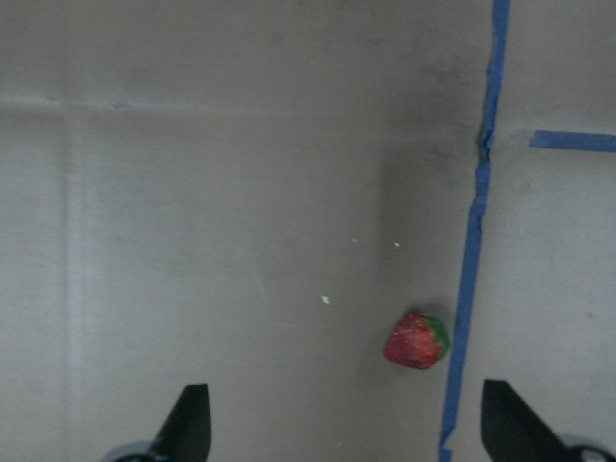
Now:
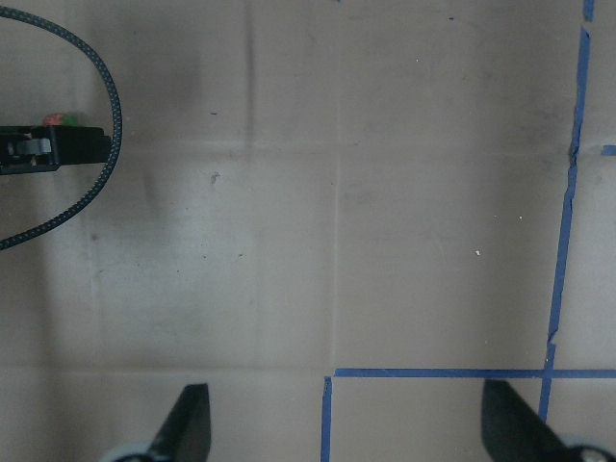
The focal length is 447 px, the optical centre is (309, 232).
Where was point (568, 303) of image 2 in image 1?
[473, 384]
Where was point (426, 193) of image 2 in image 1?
[240, 197]
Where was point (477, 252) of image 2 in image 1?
[325, 299]
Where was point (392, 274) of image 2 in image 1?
[185, 330]
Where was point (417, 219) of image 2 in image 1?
[225, 240]
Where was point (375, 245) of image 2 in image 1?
[155, 281]
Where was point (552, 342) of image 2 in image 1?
[447, 446]
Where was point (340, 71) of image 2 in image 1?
out of view
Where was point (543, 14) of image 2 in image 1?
out of view
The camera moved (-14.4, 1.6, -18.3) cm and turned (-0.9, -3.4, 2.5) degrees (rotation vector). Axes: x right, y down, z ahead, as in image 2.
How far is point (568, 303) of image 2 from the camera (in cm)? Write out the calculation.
Match in image 1: (473, 384)
Lens distortion: small
With the camera's turn undone = (473, 384) rotated by (0.9, 3.4, -2.5) degrees = (509, 372)
Parallax in y = 372 − 303 = 69 px
Pixels from centre = 372 − 232 = 140 px
Depth = (focal length × move down − pixels from centre × move ahead) ÷ parallax = (447 × 1.6 − 140 × (-18.3)) ÷ 69 = (715.2 − (-2562)) ÷ 69 = 3277.2 ÷ 69 = 47.5 cm
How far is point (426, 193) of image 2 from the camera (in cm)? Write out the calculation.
Match in image 1: (240, 197)
Lens distortion: small
With the camera's turn undone = (240, 197) rotated by (0.9, 3.4, -2.5) degrees = (265, 193)
Parallax in x = 265 − 426 = -161 px
Pixels from centre = 265 − 309 = -44 px
Depth = (focal length × move right − pixels from centre × move ahead) ÷ parallax = (447 × (-14.4) − (-44) × (-18.3)) ÷ (-161) = (-6436.8 − 805.2) ÷ (-161) = -7242 ÷ (-161) = 45.0 cm
